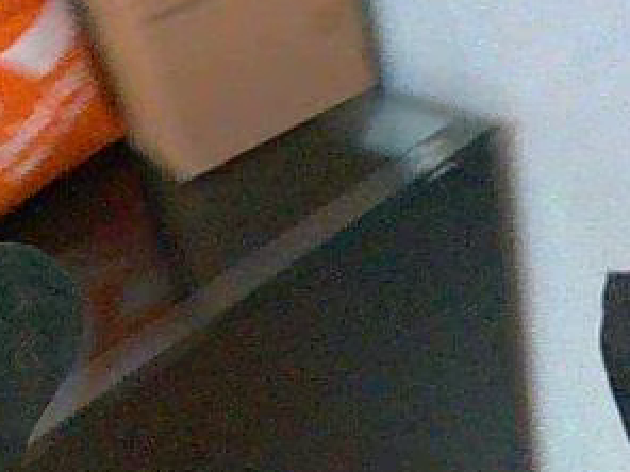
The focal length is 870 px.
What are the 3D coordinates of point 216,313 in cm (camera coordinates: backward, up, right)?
(-51.6, -4.6, -5.9)

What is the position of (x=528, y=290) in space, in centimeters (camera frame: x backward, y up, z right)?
(-72.8, -4.5, 17.6)

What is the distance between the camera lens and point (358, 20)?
0.650m

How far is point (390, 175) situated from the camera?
1.911ft

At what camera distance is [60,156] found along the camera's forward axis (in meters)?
0.630

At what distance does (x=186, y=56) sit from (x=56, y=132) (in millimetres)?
115

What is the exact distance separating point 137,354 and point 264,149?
20.2cm

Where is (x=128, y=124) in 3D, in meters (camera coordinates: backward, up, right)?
(-0.660, 0.086, -0.144)

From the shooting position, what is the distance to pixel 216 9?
581mm

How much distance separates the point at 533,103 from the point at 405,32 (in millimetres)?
115

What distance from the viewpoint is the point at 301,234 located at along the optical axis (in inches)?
21.87

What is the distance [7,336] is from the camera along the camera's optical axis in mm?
81

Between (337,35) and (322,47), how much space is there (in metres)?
0.015

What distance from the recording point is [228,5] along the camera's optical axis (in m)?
0.584

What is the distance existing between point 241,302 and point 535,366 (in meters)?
0.365

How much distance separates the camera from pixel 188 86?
59.3 centimetres

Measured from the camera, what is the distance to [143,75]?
1.915 ft
